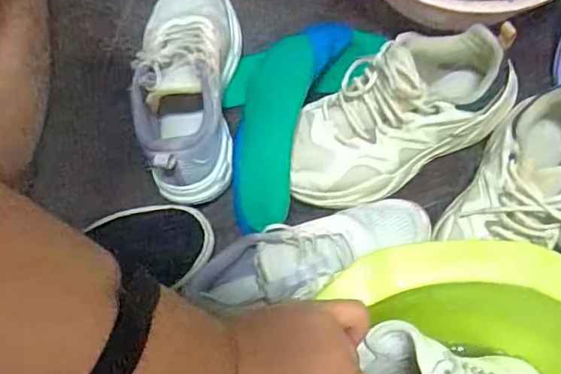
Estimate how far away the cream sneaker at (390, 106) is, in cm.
58.6
